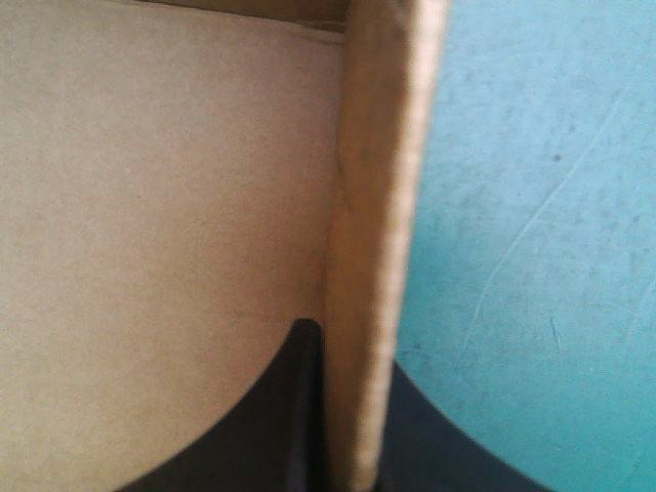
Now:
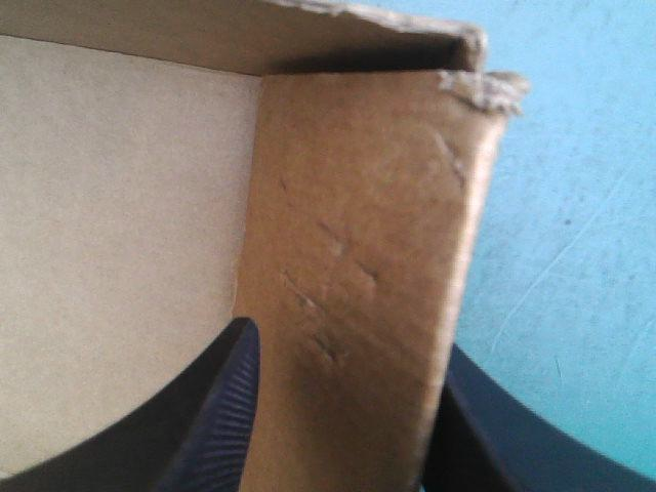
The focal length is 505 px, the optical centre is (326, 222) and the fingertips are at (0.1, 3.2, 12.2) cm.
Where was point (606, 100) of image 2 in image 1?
[595, 6]
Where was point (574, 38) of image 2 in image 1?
out of view
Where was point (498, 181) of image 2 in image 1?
[472, 114]
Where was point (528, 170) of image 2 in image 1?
[506, 98]
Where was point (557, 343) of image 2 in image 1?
[551, 303]
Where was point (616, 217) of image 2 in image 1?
[614, 148]
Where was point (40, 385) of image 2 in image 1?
out of view
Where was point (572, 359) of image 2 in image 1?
[570, 320]
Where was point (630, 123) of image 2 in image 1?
[625, 33]
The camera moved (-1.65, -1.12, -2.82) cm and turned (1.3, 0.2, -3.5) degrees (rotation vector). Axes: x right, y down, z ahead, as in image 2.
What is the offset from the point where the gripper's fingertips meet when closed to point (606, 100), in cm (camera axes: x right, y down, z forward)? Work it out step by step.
Same point in image 1: (595, 6)
Lens distortion: small
With the camera's turn undone = (595, 6) rotated by (-1.3, -0.2, 3.5) degrees = (603, 36)
Shift in y = 36 - 100 = -64 px
Pixels from centre = 36 - 222 = -186 px
Depth = (focal length * move down - pixels from centre * move ahead) / shift = (505 * (-1.12) - (-186) * (-2.82)) / (-64) = (-565.6 - 524.52) / (-64) = -1090.12 / (-64) = 17.0 cm
Right of the camera ~ 9.3 cm
Down from the camera ~ -4.0 cm
Offset = (right, down, depth) - fingertips = (9.3, -4.0, 17.0) - (0.1, 3.2, 12.2) = (9.2, -7.2, 4.8) cm
Is that point where the fingertips would close? no
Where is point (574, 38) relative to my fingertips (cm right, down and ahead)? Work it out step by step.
Same point in image 1: out of view, so can't triangulate
Depth by eye ~ 17.0 cm
Right of the camera ~ 8.2 cm
Down from the camera ~ -6.1 cm
Offset = (right, down, depth) - fingertips = (8.2, -6.1, 17.0) - (0.1, 3.2, 12.2) = (8.1, -9.3, 4.8) cm
Is that point where the fingertips would close? no
